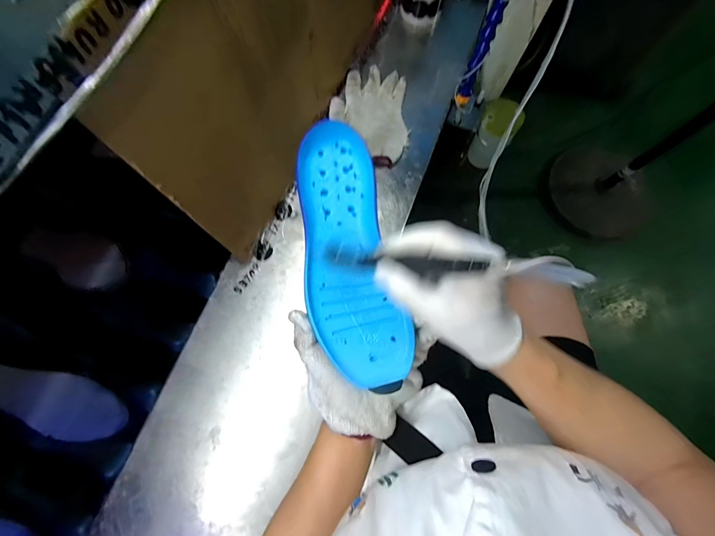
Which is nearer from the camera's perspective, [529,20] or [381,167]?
[381,167]

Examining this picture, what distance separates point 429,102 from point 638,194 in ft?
3.477

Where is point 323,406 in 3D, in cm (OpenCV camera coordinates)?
(-3.3, 13.4, 31.5)

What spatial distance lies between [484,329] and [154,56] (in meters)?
0.336

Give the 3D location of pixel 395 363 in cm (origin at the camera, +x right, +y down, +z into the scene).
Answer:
(3.5, 8.8, 30.1)

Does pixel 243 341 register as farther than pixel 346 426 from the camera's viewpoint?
Yes

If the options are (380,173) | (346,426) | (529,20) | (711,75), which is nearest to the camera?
(346,426)

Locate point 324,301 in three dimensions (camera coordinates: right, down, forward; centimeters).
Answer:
(-3.3, 3.3, 32.1)

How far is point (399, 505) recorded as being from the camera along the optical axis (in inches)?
9.22

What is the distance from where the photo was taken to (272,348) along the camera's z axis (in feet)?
1.616

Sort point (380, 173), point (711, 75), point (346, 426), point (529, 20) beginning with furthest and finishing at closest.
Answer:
point (711, 75), point (529, 20), point (380, 173), point (346, 426)

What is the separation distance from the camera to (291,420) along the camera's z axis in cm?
46.6

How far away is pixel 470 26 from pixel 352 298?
25.79 inches

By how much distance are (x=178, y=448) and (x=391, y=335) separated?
37.7 centimetres

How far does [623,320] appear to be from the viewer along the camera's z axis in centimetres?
120.1

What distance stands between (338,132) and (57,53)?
0.218 meters

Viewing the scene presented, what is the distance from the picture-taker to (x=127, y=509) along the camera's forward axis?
0.445 metres

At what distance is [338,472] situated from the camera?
331mm

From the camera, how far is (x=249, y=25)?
12.84 inches

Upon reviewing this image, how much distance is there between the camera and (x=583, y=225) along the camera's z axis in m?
1.338

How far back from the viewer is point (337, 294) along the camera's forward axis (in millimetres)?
323

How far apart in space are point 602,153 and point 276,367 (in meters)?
1.387
